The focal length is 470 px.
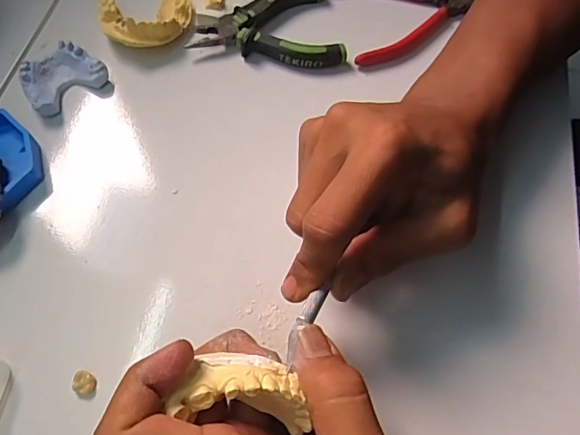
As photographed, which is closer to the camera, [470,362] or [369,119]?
[369,119]

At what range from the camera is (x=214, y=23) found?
0.353 metres

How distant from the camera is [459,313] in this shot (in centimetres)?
27.9

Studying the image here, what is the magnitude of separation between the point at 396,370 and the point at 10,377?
21.3 cm

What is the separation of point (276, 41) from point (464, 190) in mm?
182

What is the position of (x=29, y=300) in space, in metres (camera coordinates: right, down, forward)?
(-0.158, 0.050, 0.270)

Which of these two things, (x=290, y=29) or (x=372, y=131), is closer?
(x=372, y=131)

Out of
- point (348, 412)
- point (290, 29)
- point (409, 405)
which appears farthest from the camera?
point (290, 29)

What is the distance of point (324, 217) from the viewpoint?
209 mm

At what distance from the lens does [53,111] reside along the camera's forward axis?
318mm

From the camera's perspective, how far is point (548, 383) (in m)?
0.270

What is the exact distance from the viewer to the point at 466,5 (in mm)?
381

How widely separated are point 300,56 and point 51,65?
184mm

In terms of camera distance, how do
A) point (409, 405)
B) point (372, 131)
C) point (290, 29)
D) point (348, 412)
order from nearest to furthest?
point (348, 412) → point (372, 131) → point (409, 405) → point (290, 29)

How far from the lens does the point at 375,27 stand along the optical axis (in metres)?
0.391

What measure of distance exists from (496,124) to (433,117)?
0.172 ft

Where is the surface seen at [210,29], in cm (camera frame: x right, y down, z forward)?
(-6.1, -14.4, 35.0)

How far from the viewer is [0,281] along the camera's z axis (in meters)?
0.270

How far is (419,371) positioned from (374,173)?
12.1 centimetres

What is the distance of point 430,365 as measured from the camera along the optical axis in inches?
10.61

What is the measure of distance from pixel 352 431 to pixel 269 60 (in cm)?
26.3

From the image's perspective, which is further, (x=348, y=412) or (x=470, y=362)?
(x=470, y=362)

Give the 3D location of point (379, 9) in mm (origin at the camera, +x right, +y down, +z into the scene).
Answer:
(71, -169, 388)
